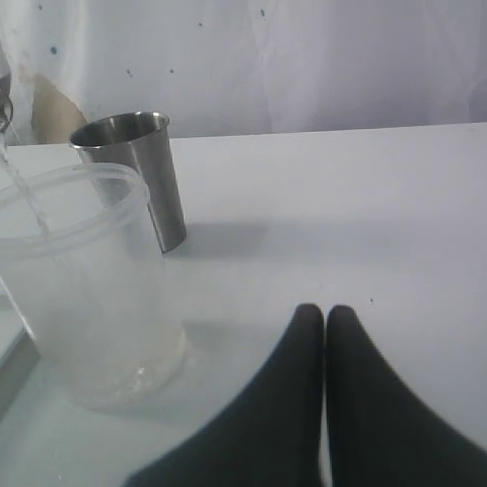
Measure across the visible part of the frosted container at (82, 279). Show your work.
True span ≈ 14.6 cm
Edge pixels: (56, 171), (115, 403)
Span in the image = √((115 - 56)² + (403 - 171)²) = 239 px
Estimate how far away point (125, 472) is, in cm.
27.7
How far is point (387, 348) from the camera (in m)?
0.34
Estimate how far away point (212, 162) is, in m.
0.68
